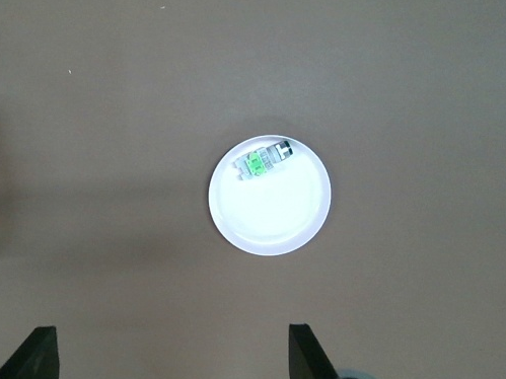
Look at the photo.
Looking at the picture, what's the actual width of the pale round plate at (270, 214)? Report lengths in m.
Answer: Approximately 0.182 m.
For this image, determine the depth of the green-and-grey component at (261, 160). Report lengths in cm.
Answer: That's 57.0 cm.
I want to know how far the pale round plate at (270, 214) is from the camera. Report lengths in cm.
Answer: Roughly 61.1 cm.
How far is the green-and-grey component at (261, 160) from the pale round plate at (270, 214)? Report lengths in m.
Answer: Estimated: 0.092 m.
